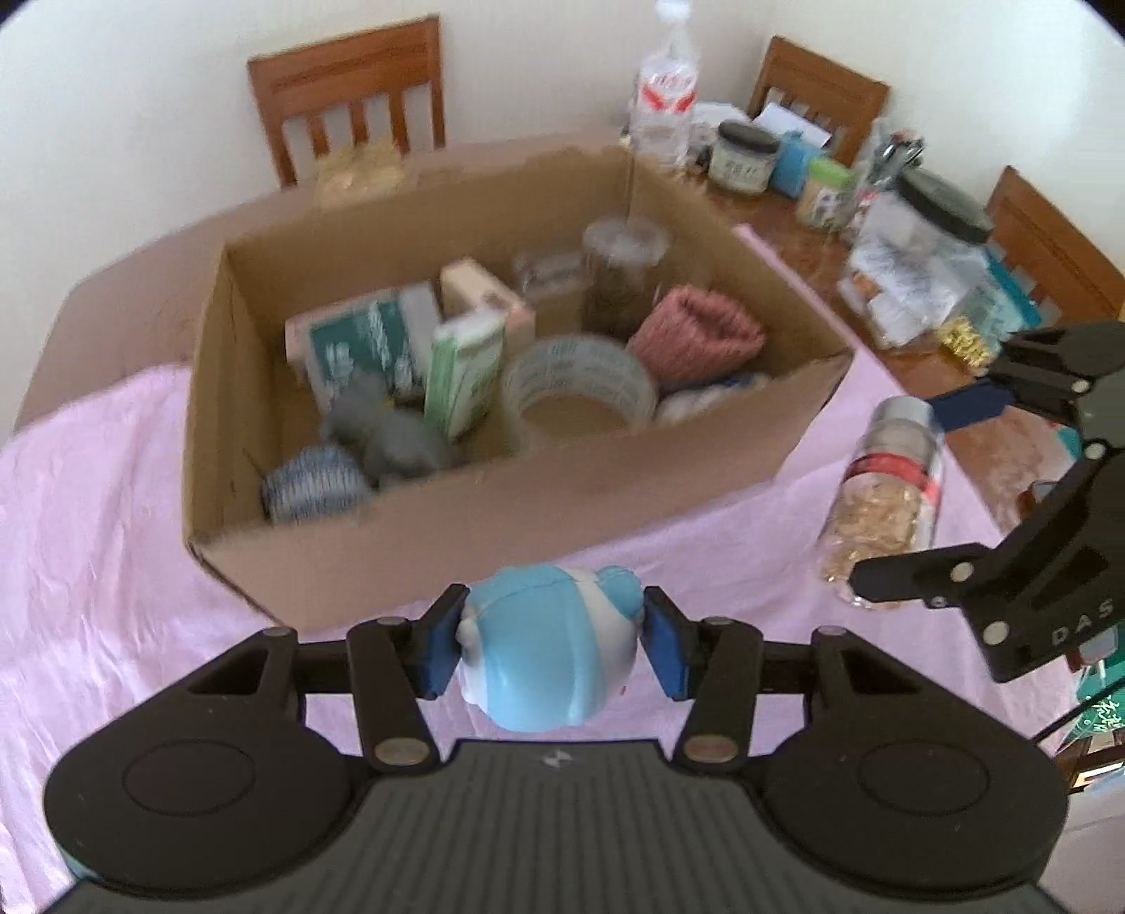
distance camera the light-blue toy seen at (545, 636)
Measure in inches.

It's about 4.5in away.

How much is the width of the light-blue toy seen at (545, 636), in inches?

Something like 1.7in.

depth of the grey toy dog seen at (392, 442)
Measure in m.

Looks like 0.239m.

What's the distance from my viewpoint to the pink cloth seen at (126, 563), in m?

Maybe 0.235m.

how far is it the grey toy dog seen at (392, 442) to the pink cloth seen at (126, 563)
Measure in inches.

7.7in

